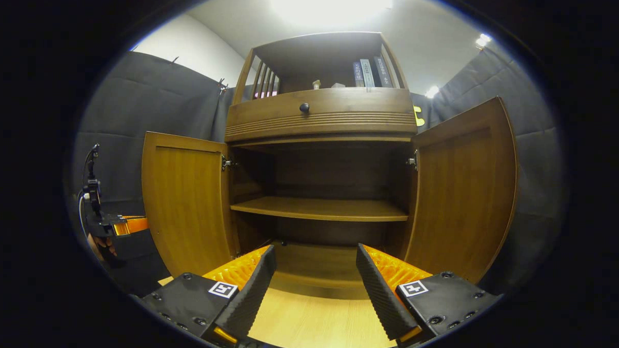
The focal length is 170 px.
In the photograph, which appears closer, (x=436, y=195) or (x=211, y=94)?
(x=436, y=195)

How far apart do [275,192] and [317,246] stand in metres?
0.385

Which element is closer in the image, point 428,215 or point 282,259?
point 428,215

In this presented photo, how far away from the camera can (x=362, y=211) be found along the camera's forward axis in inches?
17.29

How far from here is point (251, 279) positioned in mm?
79

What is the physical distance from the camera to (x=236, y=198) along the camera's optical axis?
0.542m

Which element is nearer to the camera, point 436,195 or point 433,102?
point 436,195

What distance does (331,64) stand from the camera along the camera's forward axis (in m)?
0.663

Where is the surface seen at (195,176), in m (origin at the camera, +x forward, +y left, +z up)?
(0.378, 0.317, -0.004)

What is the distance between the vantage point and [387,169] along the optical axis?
0.707 meters

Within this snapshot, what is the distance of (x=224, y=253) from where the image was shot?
44.7cm

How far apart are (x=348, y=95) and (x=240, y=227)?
1.994ft

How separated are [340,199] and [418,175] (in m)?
0.424

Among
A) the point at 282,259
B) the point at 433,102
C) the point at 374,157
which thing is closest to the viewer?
the point at 282,259

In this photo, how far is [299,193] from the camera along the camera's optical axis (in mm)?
815

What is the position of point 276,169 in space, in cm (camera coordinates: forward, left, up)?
(84.1, 17.3, 2.4)

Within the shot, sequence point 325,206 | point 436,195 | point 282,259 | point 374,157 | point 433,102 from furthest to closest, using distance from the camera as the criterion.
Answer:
point 433,102 → point 374,157 → point 282,259 → point 325,206 → point 436,195

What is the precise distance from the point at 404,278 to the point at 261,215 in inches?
27.80

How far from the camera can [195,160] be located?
376 mm

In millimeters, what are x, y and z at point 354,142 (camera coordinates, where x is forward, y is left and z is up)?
(429, -122, 97)

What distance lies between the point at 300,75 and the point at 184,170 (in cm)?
81.2

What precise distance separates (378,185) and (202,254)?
0.770m

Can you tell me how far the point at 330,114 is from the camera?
396 millimetres
